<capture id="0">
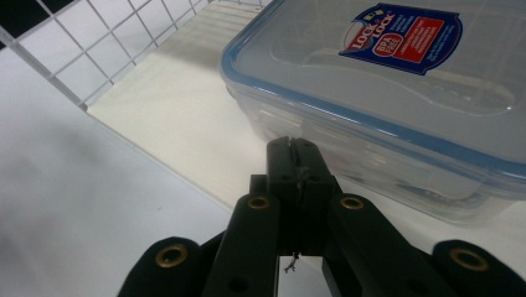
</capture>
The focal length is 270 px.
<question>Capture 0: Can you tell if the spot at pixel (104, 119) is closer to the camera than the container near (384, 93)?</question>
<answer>No</answer>
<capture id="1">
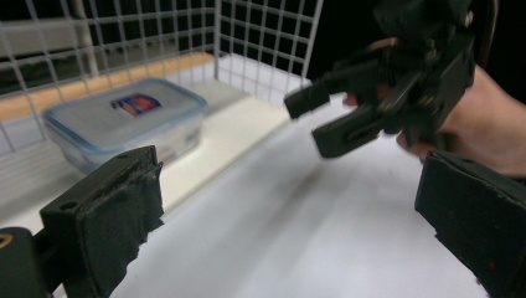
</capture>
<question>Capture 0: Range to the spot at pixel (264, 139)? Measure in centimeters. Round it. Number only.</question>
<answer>15</answer>
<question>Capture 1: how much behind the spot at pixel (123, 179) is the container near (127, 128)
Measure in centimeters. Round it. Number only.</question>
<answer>15</answer>
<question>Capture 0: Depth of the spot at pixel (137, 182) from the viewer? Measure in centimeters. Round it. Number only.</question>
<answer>17</answer>
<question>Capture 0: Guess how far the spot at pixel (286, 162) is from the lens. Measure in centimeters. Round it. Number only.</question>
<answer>9</answer>
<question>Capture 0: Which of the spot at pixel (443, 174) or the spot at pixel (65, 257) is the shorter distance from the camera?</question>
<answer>spot at pixel (443, 174)</answer>
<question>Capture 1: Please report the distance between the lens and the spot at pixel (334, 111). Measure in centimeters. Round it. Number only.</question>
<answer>45</answer>
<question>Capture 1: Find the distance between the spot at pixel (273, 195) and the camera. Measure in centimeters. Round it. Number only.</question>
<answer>27</answer>
